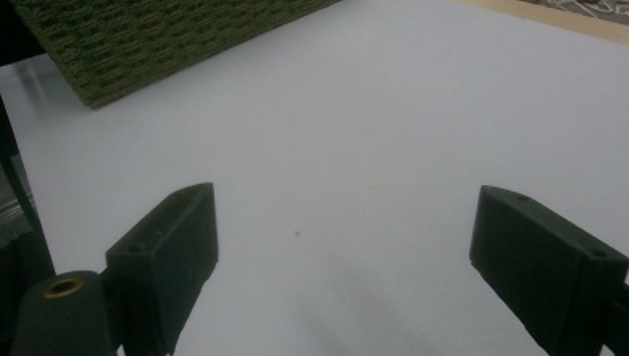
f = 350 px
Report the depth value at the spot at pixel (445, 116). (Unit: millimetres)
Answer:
The depth is 293 mm.
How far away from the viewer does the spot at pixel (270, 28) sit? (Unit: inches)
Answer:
17.2 in, roughly.
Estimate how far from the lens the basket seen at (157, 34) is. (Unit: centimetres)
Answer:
35.4 cm.
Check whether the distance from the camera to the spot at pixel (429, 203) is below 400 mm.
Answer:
yes
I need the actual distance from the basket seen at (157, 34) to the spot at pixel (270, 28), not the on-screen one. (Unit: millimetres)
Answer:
Roughly 139 mm.
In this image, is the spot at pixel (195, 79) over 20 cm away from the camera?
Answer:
yes
